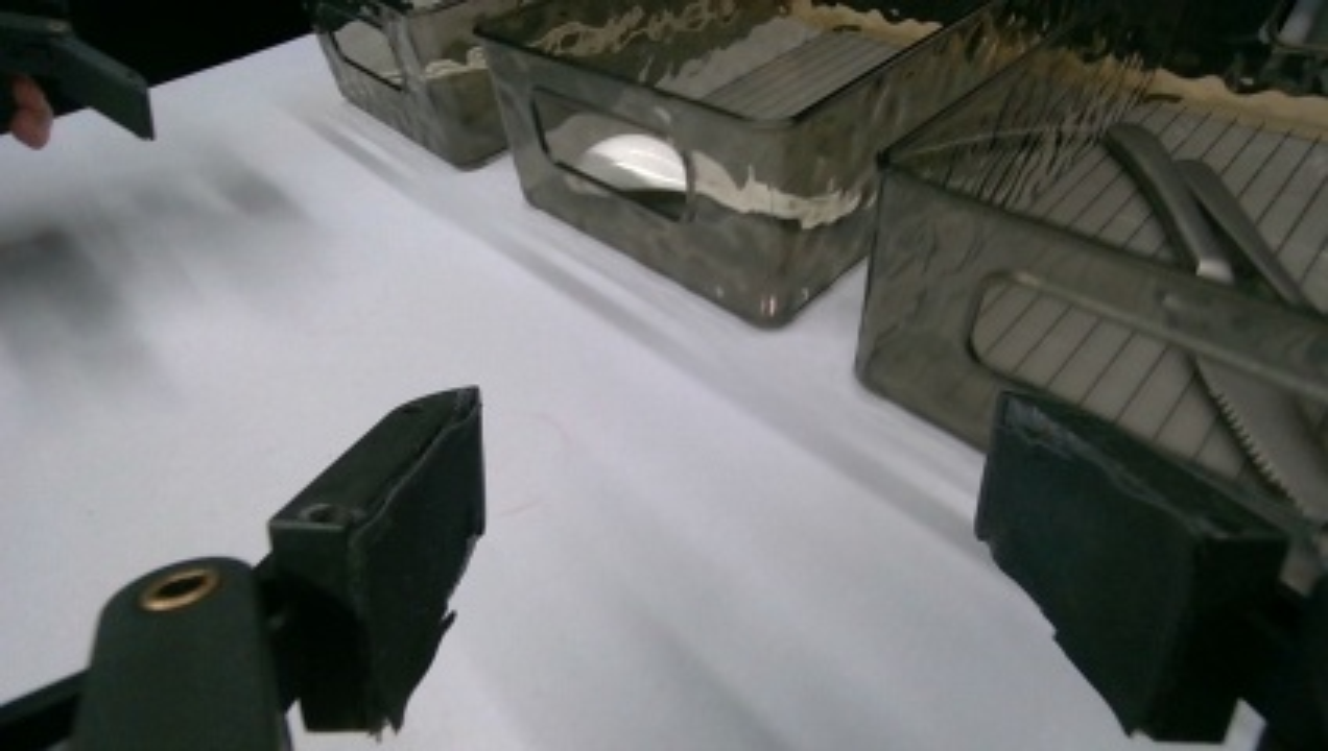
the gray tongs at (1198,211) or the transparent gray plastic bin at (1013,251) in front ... transparent gray plastic bin
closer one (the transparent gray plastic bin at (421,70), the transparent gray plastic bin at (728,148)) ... transparent gray plastic bin at (728,148)
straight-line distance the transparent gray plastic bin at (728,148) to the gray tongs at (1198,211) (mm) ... 194
